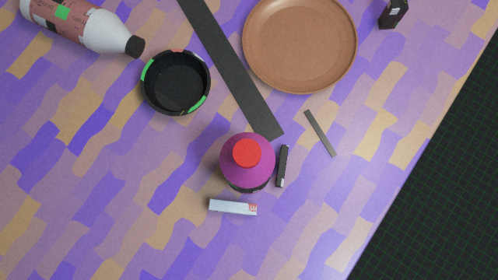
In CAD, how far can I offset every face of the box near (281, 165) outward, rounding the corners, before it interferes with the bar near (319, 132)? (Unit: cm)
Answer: 4 cm
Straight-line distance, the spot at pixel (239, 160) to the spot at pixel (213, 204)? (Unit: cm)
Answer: 12 cm
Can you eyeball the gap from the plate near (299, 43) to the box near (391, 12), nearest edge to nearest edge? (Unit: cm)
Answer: 4 cm
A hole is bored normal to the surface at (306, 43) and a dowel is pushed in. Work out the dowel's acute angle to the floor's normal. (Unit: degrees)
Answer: 0°
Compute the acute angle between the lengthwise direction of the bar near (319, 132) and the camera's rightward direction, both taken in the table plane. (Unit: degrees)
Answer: 60°
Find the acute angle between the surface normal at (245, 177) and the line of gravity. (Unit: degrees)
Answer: 55°
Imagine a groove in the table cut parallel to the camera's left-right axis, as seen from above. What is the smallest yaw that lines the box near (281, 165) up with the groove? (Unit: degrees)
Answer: 81°
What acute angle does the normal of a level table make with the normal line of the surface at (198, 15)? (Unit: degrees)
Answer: 0°
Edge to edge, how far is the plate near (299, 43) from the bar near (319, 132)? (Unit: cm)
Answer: 2 cm
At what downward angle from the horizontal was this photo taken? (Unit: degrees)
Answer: 78°
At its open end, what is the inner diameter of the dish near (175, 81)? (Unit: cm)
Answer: 9 cm
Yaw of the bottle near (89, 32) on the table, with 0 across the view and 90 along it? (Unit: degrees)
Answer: 26°
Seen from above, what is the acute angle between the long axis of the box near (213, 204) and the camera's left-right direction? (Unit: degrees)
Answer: 7°
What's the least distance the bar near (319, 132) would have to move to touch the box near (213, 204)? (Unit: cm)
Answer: 12 cm
